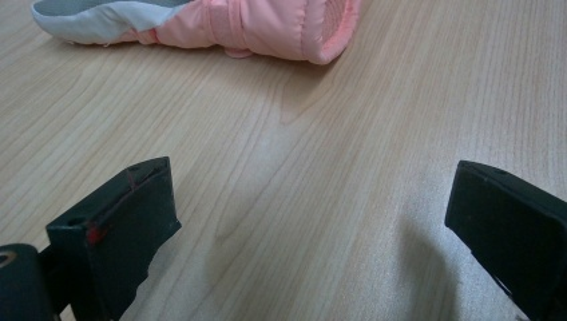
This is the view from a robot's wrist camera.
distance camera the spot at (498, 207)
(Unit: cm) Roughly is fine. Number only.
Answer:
7
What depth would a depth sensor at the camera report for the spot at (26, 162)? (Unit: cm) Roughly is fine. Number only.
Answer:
14
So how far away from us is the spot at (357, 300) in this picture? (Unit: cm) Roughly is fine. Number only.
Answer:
10
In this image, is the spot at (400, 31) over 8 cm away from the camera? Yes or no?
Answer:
Yes.
